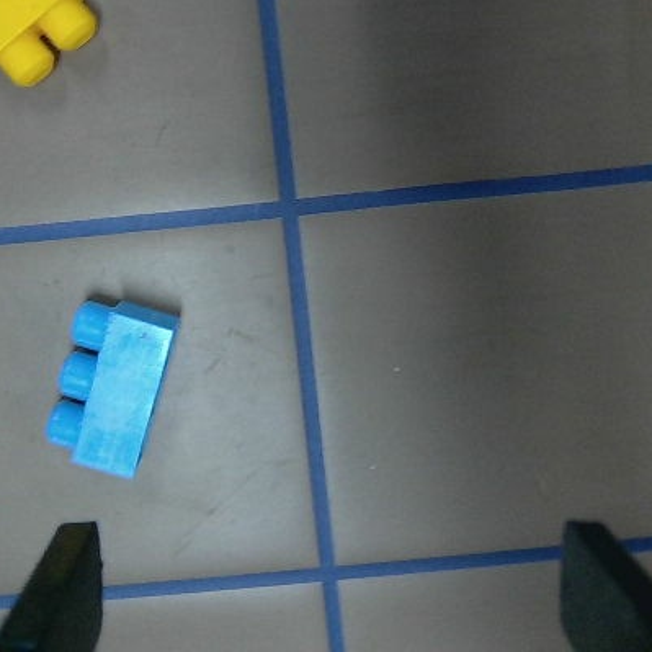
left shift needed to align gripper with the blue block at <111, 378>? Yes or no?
yes
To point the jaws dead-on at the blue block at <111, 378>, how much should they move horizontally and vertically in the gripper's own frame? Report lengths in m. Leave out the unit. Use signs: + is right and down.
-0.109, 0.039
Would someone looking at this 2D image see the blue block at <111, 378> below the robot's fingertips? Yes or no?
no
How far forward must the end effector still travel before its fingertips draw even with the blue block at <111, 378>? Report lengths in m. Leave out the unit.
0.270
